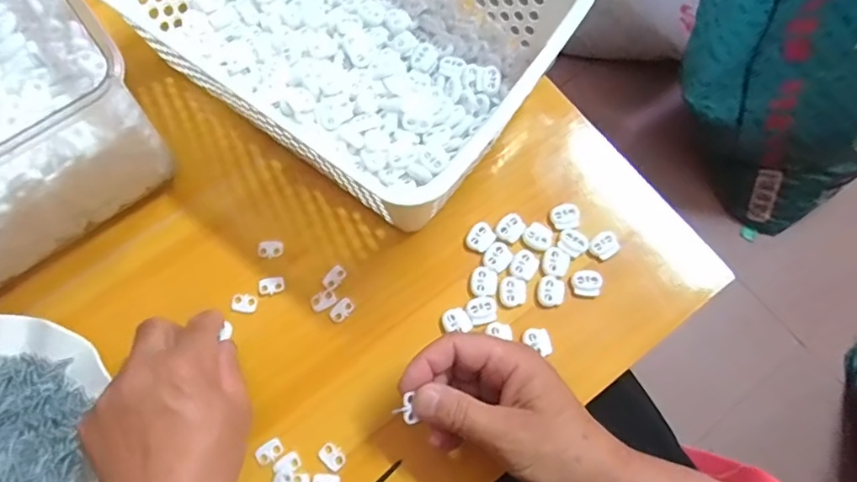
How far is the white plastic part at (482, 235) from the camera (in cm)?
40.9
